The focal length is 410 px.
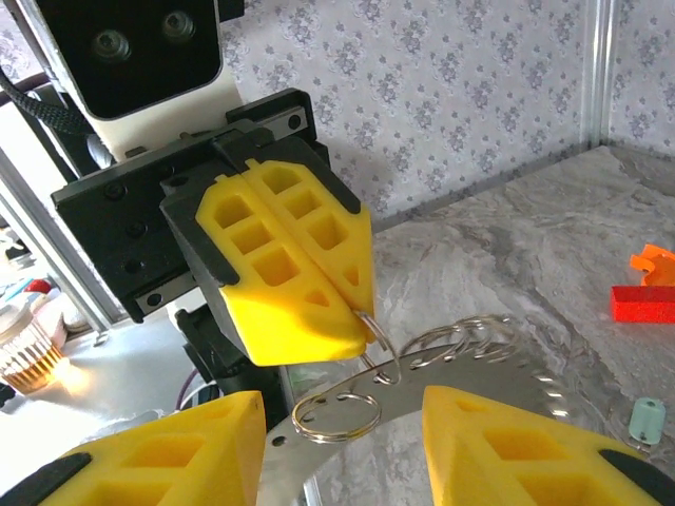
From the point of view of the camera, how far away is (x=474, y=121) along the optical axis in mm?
771

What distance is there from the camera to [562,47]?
2.460 ft

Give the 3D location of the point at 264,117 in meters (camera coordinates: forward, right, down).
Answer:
(0.163, -0.030, -0.054)

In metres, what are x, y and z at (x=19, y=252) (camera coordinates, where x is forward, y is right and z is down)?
(1.031, -0.808, -0.003)

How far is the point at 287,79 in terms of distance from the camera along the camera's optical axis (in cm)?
64.8

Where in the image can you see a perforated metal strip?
(464,376)

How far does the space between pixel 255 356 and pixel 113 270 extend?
0.203 feet

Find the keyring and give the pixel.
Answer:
[375, 333]

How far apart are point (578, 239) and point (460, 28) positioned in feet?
1.301

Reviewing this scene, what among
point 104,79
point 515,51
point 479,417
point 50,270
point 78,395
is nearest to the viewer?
point 479,417

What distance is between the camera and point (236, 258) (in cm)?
11.2

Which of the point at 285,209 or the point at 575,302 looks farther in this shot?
the point at 575,302

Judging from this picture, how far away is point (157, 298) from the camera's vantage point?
166 millimetres

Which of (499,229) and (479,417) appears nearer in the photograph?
(479,417)

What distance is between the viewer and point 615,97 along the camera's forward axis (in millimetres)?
784

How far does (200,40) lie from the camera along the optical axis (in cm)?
11.5

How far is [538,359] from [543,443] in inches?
16.63

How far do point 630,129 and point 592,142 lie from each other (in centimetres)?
7.8

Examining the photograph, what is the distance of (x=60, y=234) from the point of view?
0.660 m
